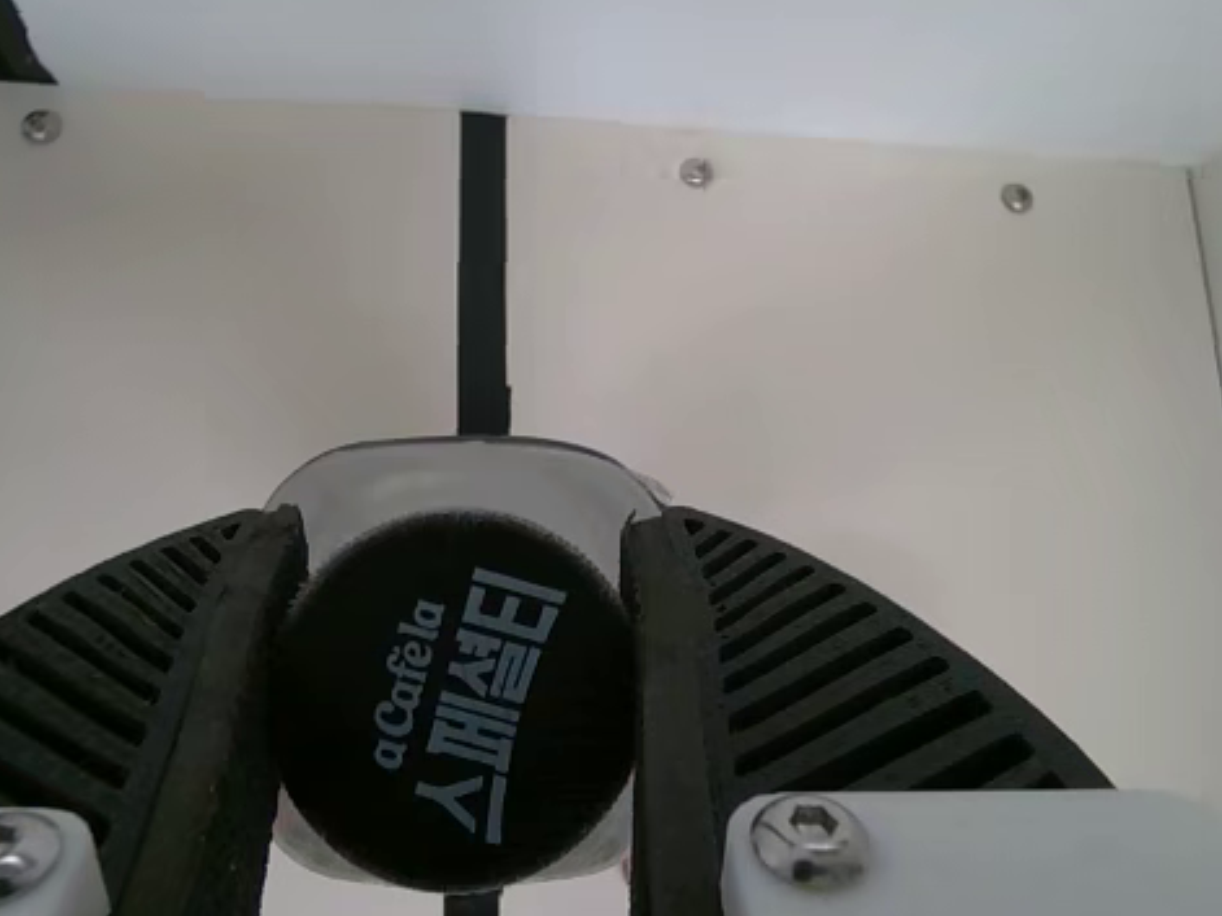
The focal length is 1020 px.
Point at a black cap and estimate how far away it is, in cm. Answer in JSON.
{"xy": [452, 678], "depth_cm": 9.7}
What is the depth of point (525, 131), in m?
0.410
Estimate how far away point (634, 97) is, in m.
0.401
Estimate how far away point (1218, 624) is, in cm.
40.2
